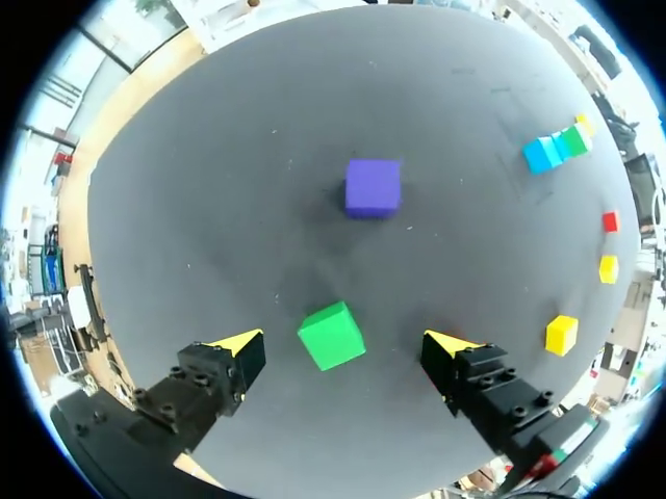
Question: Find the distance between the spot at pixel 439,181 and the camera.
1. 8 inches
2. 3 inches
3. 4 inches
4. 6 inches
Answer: 4

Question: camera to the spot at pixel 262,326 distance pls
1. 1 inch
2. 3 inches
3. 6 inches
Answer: 3

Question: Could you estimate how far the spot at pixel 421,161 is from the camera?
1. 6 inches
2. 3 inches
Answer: 1

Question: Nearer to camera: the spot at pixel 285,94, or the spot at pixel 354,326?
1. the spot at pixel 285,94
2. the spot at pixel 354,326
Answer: 2

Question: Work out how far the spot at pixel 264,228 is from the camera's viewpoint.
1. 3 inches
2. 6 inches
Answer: 2

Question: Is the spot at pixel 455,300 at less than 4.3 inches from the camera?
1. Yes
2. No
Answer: 2

